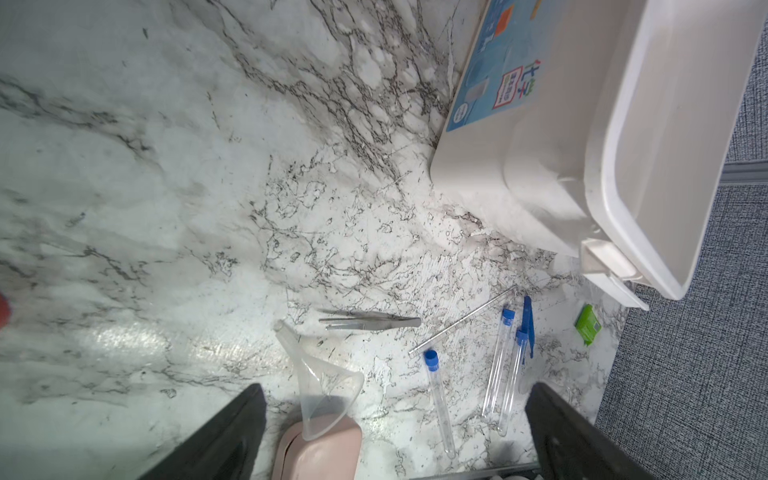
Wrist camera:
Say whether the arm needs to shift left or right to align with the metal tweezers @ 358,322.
left

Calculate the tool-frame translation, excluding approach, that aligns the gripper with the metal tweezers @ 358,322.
left: 33 mm, down: 94 mm

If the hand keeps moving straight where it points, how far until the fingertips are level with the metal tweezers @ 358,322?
145 mm

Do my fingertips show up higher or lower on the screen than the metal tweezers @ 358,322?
lower

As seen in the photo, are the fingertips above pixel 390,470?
yes

